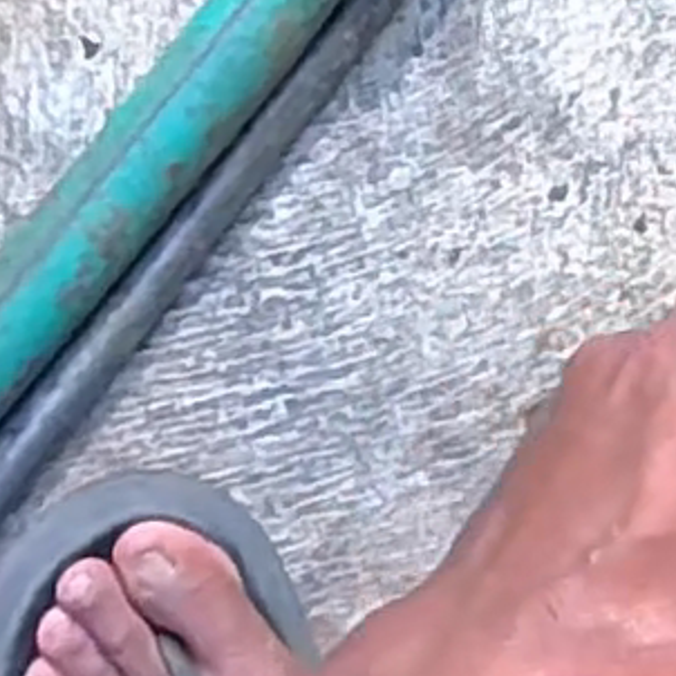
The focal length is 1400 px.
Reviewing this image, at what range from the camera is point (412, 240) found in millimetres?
465

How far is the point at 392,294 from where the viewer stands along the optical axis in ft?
1.534

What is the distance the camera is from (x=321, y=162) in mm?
458

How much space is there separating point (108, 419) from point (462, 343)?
11.9 cm

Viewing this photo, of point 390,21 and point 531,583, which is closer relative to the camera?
point 531,583

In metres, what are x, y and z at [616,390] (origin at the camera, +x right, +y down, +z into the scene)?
(0.063, 0.012, 0.315)

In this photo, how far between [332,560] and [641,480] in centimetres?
19.6

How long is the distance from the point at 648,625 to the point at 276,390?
199 millimetres

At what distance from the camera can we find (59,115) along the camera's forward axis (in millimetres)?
451

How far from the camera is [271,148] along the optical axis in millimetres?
444

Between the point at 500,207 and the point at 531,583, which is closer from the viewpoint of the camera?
the point at 531,583

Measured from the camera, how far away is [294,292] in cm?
46.5

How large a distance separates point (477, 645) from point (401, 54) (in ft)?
0.709

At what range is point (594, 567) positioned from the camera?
0.299 metres

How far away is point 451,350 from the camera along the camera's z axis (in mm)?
471

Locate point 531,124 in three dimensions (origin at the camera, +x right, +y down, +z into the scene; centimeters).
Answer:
(6.5, -7.1, 45.9)

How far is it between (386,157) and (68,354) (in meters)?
0.120

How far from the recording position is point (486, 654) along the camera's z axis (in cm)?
30.4

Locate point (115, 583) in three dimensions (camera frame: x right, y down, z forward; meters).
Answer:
(-0.068, 0.074, 0.440)

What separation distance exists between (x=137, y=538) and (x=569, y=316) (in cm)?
15.8
